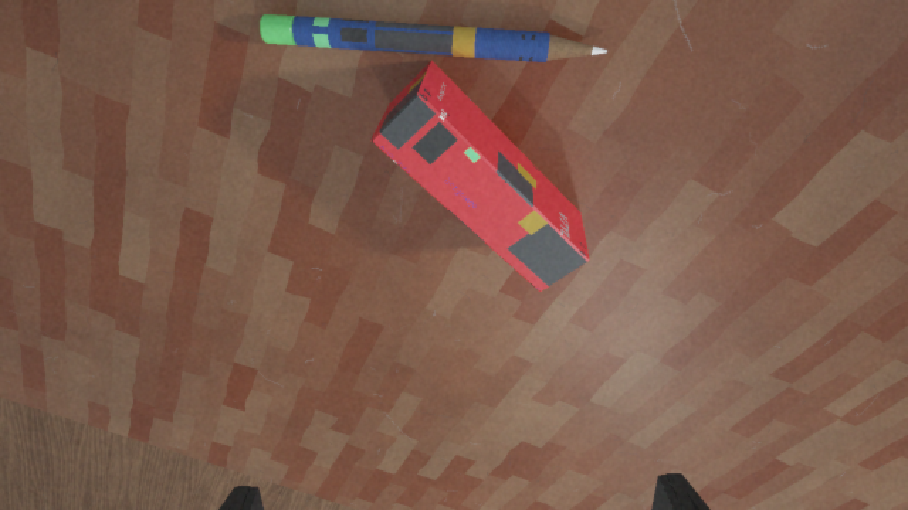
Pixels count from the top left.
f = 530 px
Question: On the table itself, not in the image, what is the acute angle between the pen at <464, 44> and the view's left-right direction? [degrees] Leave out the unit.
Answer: 2

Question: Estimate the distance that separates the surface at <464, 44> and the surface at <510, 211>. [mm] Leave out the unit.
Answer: 63

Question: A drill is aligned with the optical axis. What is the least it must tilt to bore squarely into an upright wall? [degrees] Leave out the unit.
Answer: 53

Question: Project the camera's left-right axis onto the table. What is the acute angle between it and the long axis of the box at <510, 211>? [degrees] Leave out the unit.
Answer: 45

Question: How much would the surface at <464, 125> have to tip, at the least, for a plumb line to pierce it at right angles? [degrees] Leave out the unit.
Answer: 90

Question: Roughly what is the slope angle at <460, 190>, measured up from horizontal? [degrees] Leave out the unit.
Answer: 0

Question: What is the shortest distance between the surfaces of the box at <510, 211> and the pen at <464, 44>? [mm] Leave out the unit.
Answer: 3

